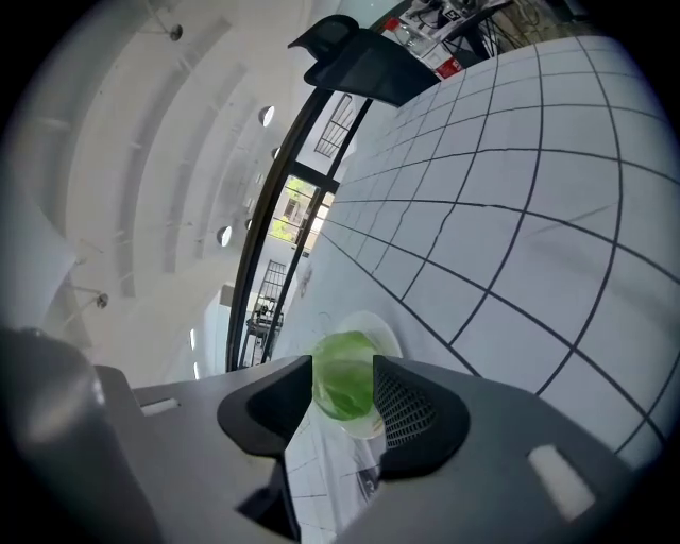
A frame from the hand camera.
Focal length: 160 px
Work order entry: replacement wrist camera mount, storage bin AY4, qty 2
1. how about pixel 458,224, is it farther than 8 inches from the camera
No.
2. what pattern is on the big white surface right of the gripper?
It has a grid of dark lines.
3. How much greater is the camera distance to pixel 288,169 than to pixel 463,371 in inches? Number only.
18.9
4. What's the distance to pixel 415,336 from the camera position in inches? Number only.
5.4
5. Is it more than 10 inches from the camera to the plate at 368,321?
No.
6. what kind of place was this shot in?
It's an indoor room with a white ceiling and dark-framed glass windows or doors.
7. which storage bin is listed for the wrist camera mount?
The mount is listed in storage bin AY4.
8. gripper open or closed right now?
It's partly open, with a gap between the two fingers where the green item is.
